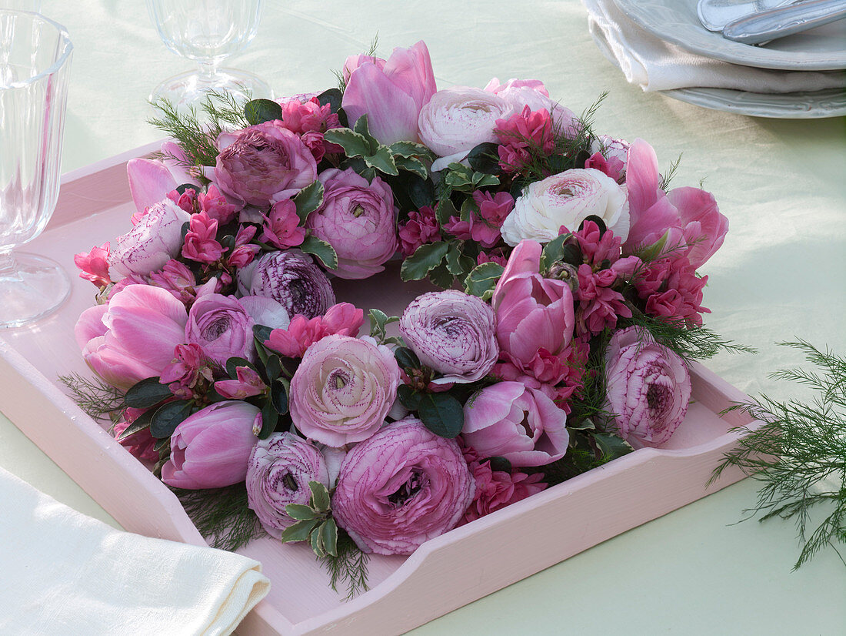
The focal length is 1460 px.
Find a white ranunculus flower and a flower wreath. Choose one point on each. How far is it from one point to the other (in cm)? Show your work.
White ranunculus flower: at (567, 206), depth ≈ 73.6 cm
Flower wreath: at (461, 351), depth ≈ 67.6 cm
Gap across the image ≈ 9.0 cm
Depth gap = 73.6 - 67.6 = 6.0 cm
Total distance = √(gap across the image² + depth gap²) = √(9.0² + 6.0²) = 10.8 cm
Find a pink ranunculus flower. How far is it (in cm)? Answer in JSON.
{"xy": [401, 489], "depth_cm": 66.6}
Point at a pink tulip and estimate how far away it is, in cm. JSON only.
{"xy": [670, 212], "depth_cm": 74.1}
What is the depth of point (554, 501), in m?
0.67
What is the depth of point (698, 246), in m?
0.76
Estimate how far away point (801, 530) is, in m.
0.71
